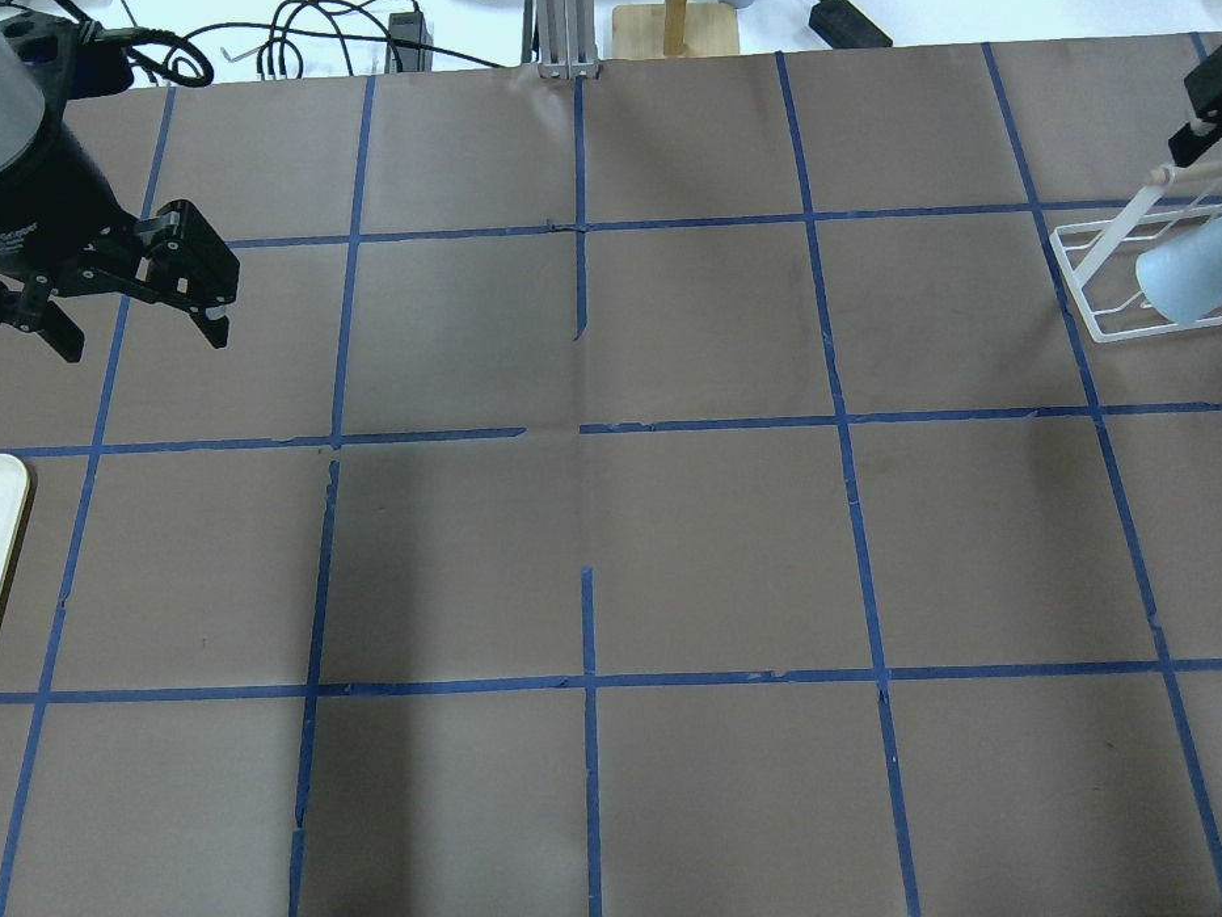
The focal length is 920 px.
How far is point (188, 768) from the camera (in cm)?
77.3
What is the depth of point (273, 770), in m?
0.770
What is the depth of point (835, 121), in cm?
102.3
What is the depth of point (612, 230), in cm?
98.0
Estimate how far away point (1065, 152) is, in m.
0.987
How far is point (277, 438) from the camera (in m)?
0.901
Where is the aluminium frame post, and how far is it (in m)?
(564, 3), 0.973 m
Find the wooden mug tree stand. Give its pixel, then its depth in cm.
(677, 26), 114.1 cm
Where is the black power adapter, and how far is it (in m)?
(842, 25), 1.156 m
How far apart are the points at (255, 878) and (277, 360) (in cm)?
48.2
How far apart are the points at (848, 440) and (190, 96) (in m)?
0.853
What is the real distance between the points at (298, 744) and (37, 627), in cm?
27.4
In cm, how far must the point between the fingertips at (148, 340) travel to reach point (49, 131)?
17.0
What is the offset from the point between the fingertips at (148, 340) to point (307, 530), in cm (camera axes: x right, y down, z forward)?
1.5, 14.5, 29.6
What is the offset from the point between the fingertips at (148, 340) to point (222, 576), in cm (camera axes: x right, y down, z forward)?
-5.7, 18.5, 27.5
